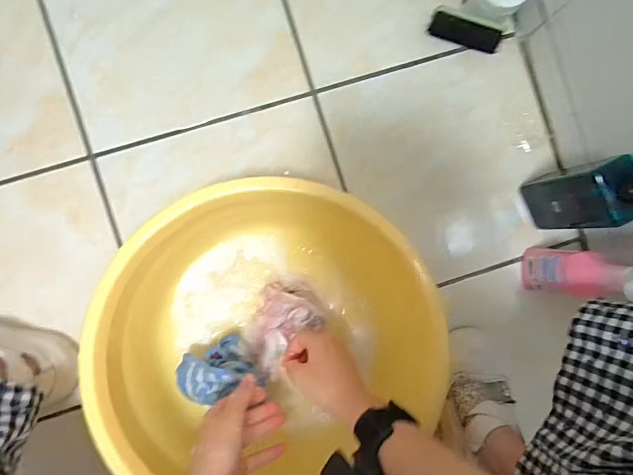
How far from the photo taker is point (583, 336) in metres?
0.434

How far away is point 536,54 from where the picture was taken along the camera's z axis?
60.6 centimetres

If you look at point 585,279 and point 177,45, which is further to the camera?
point 177,45

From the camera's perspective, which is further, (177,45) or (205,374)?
(177,45)

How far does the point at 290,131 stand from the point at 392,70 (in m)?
0.169

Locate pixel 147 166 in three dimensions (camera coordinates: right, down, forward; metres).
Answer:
(-0.221, -0.093, 0.577)

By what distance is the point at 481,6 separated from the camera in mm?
572

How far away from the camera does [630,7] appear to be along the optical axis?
0.441m

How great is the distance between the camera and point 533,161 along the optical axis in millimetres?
623

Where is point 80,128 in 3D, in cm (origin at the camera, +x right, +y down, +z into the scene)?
(-30.8, -14.2, 57.8)

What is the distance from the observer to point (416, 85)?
1.982 ft

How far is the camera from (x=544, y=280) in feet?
1.872

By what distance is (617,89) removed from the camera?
0.493 meters

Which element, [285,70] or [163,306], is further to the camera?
[285,70]

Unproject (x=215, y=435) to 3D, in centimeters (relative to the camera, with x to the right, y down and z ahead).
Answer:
(-9.0, 17.8, 39.9)

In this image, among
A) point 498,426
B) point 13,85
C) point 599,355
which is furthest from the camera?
point 13,85

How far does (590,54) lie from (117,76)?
59.0 centimetres

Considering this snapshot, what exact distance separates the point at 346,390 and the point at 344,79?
0.404 metres

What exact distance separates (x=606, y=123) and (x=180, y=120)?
21.41 inches

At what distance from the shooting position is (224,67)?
604 mm

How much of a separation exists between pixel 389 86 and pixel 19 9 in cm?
49.5

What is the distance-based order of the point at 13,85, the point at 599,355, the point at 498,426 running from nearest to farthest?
the point at 599,355, the point at 498,426, the point at 13,85

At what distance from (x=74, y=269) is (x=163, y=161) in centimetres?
18.3
